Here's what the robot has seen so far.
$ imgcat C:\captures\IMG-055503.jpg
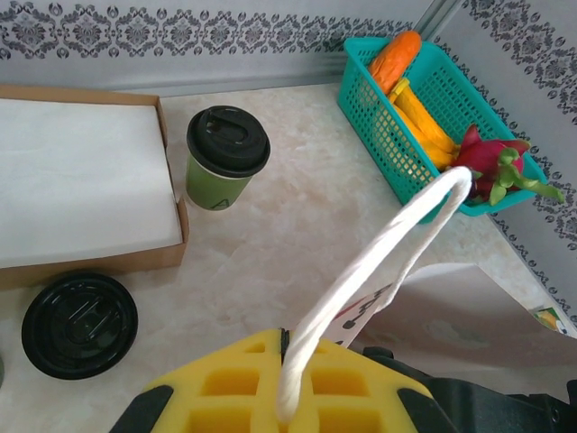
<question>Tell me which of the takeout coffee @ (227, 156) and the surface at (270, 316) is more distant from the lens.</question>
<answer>The surface at (270, 316) is farther.</answer>
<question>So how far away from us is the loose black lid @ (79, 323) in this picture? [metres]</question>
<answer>I'd say 0.318 m.</answer>
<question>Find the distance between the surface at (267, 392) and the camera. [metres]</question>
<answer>Looks like 0.063 m.</answer>
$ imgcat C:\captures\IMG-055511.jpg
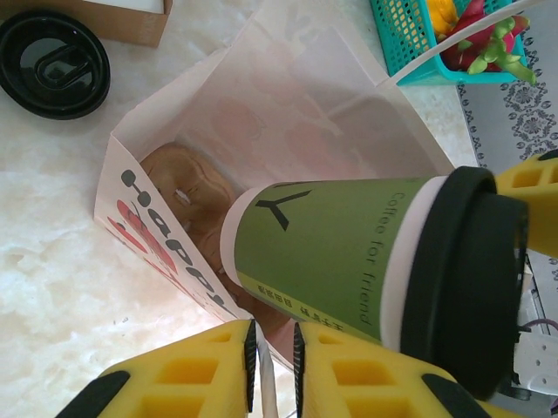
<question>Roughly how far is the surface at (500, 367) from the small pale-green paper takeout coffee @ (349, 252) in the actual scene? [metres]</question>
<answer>Somewhere around 0.053 m.</answer>
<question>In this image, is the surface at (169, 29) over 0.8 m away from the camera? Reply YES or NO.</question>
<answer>NO</answer>
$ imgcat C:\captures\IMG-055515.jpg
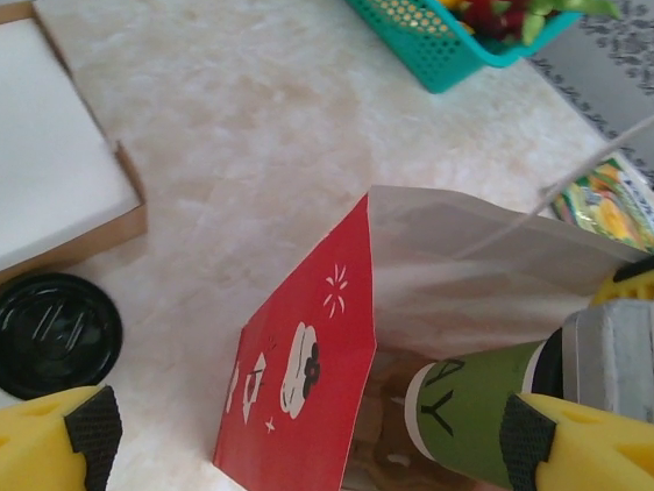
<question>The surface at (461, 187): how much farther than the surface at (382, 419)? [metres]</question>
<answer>I'd say 0.152 m.</answer>
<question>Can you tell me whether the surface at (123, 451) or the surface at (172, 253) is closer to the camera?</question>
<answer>I'd say the surface at (123, 451).</answer>
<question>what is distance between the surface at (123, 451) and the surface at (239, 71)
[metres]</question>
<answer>Around 0.374 m.</answer>
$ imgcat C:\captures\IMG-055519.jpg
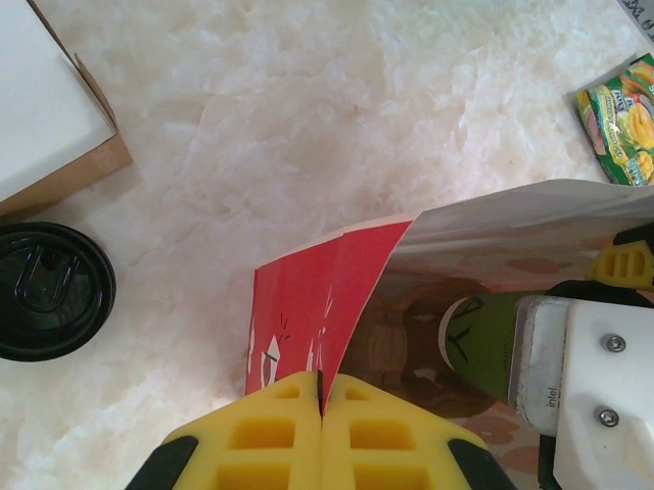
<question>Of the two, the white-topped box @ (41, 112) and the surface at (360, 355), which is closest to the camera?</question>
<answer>The nearer one is the white-topped box @ (41, 112).</answer>
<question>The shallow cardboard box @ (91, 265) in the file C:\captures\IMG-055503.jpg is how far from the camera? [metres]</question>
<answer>Somewhere near 0.327 m.</answer>
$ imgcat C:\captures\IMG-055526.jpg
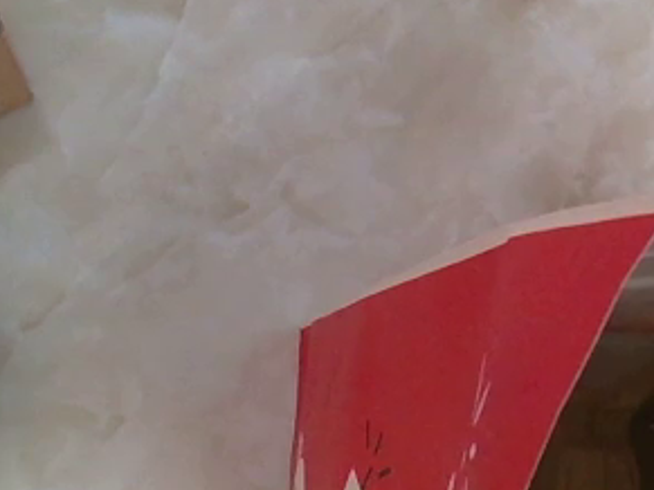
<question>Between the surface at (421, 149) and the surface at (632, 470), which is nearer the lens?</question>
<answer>It's the surface at (632, 470).</answer>
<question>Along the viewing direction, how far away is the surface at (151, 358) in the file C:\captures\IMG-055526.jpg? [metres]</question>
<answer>Close to 0.323 m.</answer>
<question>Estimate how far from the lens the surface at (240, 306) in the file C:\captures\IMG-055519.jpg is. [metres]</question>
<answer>That's 0.324 m.</answer>
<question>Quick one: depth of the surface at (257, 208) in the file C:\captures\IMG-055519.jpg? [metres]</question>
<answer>I'd estimate 0.335 m.</answer>
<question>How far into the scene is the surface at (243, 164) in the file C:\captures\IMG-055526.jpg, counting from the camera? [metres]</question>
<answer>0.339 m.</answer>
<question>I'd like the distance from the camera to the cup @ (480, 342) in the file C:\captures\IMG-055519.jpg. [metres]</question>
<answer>Looks like 0.233 m.</answer>
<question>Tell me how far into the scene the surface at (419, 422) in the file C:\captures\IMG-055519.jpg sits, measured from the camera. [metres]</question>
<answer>Depth: 0.069 m.</answer>
